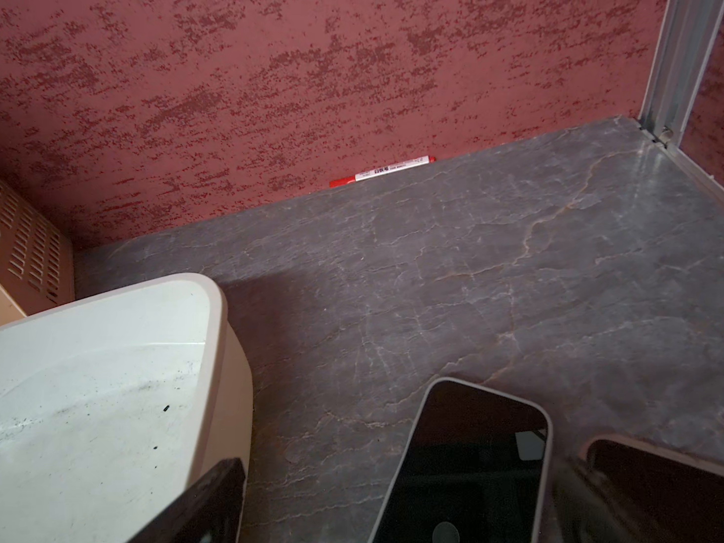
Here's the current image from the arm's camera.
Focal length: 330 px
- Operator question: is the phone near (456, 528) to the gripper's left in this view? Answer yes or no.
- no
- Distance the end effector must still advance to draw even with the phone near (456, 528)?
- 38 millimeters or so.
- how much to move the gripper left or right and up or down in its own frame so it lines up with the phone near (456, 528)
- It's 31 millimeters to the right and 87 millimeters down in the gripper's frame.
